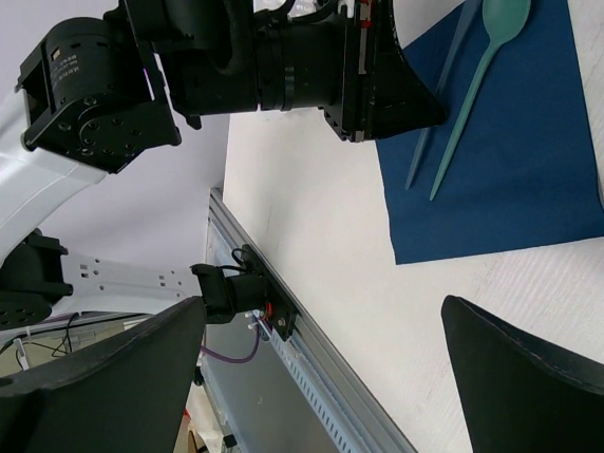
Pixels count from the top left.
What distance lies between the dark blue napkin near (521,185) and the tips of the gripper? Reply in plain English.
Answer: The Euclidean distance from the gripper fingertips to the dark blue napkin is 223 mm.
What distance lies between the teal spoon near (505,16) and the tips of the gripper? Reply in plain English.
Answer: The Euclidean distance from the gripper fingertips to the teal spoon near (505,16) is 265 mm.
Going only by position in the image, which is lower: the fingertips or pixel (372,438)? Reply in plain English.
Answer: Pixel (372,438) is lower in the image.
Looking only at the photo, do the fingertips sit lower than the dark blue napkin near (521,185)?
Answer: Yes.
